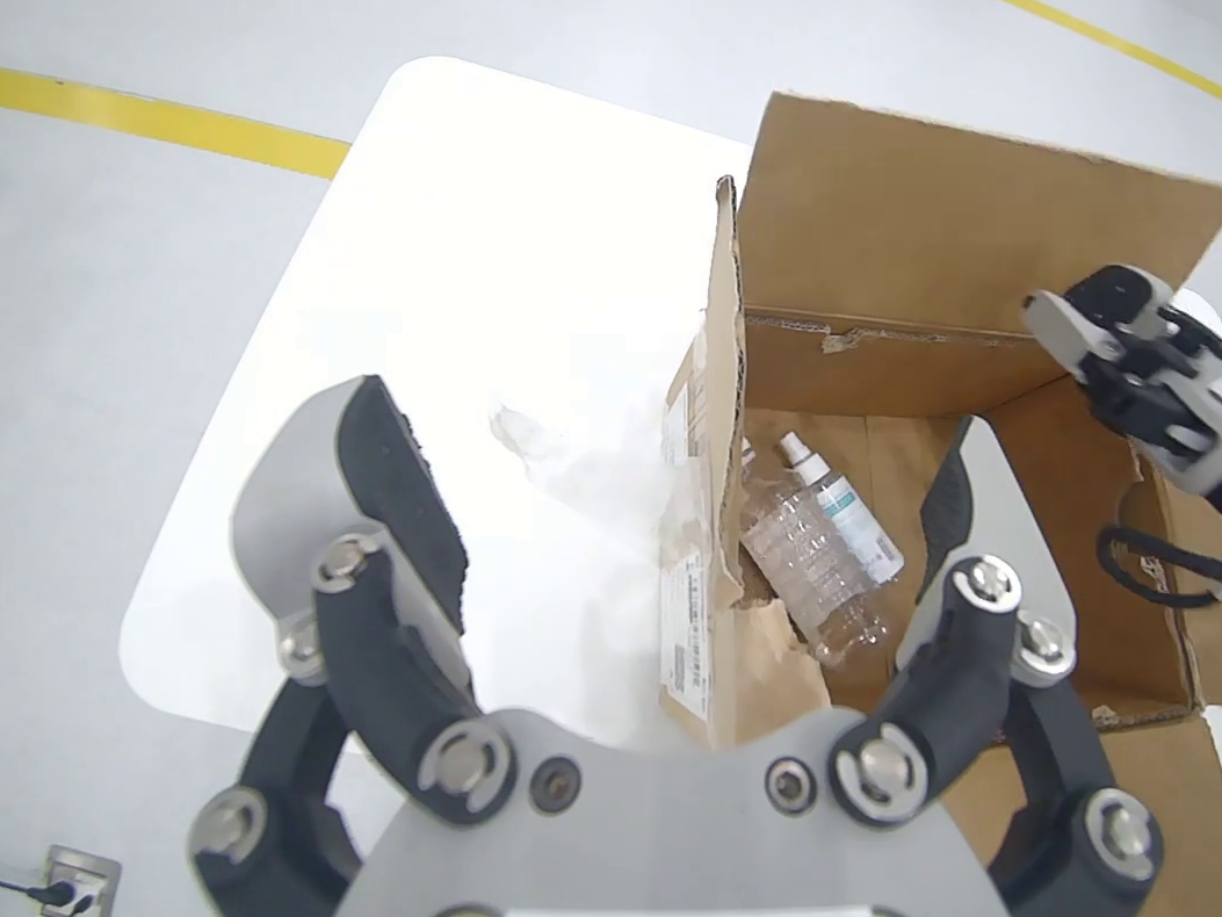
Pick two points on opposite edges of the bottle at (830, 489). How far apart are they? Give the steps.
Real size: about 13.6 cm
Edge pixels: (789, 433), (894, 576)
Size in pixels = sqrt((894 - 789)^2 + (576 - 433)^2) = 177 px
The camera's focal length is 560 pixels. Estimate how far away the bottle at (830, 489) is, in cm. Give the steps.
Depth = focal length * real size / size in pixels = 560 * 13.6 / 177 = 43.0 cm
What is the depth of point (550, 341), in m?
0.466
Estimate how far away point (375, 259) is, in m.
0.457
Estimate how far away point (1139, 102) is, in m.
1.930
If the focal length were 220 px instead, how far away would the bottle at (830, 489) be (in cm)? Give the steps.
Depth = focal length * real size / size in pixels = 220 * 13.6 / 177 = 16.9 cm
